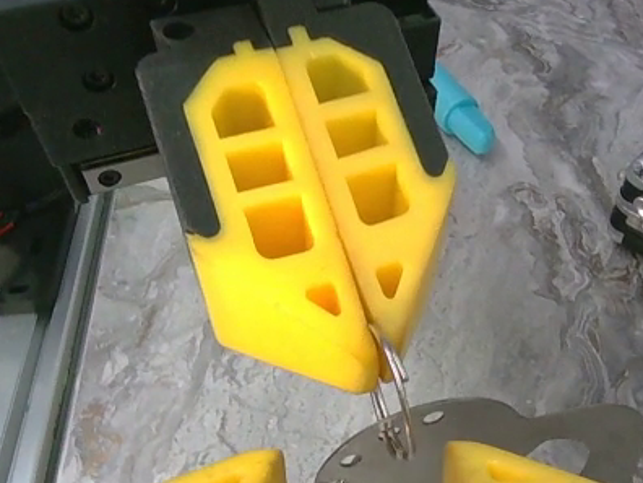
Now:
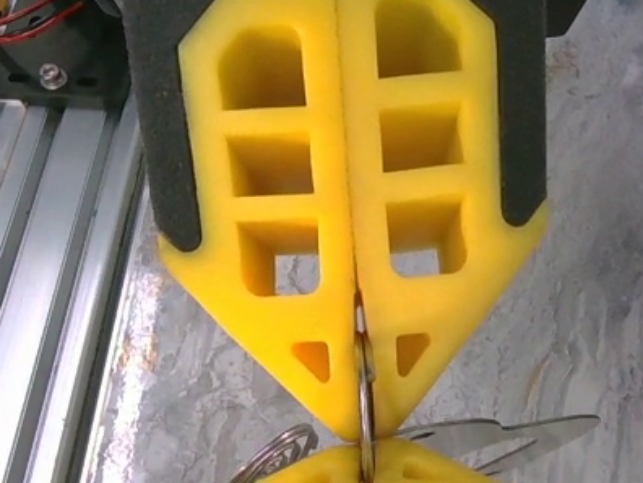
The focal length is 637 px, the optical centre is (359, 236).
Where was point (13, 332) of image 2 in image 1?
out of view
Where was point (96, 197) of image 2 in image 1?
[29, 391]
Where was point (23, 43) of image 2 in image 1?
out of view
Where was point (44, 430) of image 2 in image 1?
out of view
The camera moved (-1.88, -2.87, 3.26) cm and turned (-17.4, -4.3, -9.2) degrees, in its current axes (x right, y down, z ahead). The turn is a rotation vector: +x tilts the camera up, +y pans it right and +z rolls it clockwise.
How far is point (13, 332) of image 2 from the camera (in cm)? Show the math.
Same point in image 1: out of view, so can't triangulate
Depth ≈ 27.0 cm
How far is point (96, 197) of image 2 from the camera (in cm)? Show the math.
Same point in image 1: (29, 391)
Lens distortion: small
Without the rotation = (29, 391) rotated by (17.4, 4.3, 9.2) degrees = (88, 145)
Parallax in y = 145 − 197 = -52 px
Pixels from centre = 145 − 236 = -91 px
Depth = (focal length × move down − pixels from centre × move ahead) ÷ parallax = (637 × (-2.87) − (-91) × 3.26) ÷ (-52) = (-1828.19 − (-296.66)) ÷ (-52) = -1531.53 ÷ (-52) = 29.5 cm
